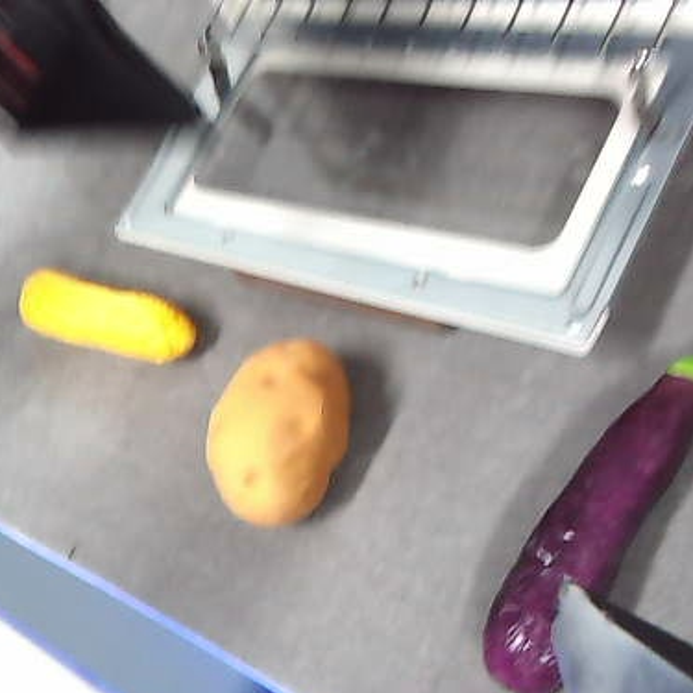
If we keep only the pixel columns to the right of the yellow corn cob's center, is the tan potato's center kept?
yes

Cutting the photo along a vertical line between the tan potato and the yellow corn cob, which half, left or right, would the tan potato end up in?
right

